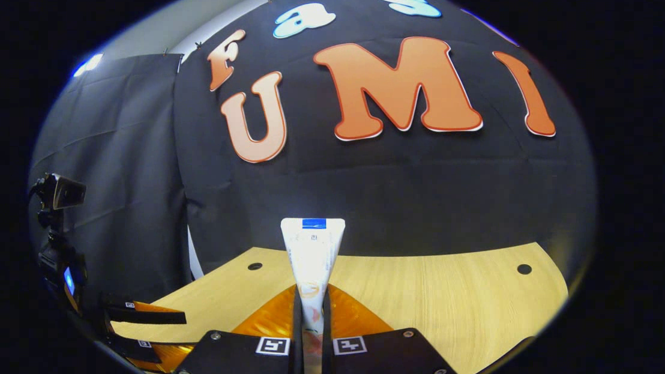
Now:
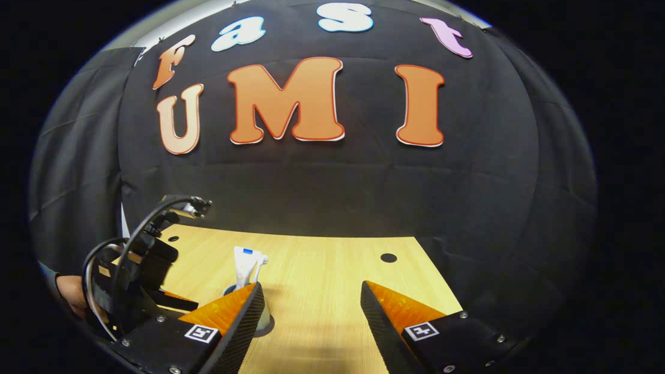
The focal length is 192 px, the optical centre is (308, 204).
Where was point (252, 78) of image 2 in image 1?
[349, 57]
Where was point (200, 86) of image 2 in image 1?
[277, 74]
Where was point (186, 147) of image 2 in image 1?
[269, 152]
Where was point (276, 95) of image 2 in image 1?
[390, 76]
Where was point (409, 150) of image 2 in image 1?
[537, 142]
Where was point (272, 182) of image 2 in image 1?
[400, 189]
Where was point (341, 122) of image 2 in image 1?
[475, 108]
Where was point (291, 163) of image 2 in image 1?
[425, 163]
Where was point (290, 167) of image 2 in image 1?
[424, 168]
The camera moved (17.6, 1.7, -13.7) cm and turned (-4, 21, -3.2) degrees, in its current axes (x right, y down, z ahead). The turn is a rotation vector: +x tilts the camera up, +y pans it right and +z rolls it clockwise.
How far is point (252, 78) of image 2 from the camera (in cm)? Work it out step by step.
In image 1: (349, 57)
Lens distortion: too large to triangulate
Depth by eye: about 46.4 cm
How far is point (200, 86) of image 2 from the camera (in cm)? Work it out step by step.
In image 1: (277, 74)
Lens distortion: too large to triangulate
Depth by eye: about 49.5 cm
